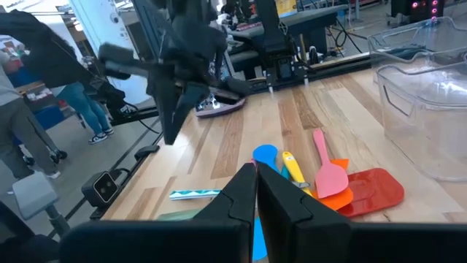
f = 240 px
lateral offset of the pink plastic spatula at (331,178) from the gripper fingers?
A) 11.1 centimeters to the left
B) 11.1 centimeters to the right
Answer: B
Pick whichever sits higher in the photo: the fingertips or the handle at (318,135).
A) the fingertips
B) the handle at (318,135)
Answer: B
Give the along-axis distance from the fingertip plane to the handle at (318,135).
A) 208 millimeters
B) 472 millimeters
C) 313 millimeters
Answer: C
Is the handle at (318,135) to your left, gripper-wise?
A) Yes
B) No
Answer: B
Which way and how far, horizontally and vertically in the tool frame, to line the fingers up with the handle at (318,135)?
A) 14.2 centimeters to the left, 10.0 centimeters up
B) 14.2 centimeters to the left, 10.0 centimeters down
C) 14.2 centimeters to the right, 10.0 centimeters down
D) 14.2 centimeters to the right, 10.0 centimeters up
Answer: C
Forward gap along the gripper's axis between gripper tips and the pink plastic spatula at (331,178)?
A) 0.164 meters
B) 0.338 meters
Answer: A
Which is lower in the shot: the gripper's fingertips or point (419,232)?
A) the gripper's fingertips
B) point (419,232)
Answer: B
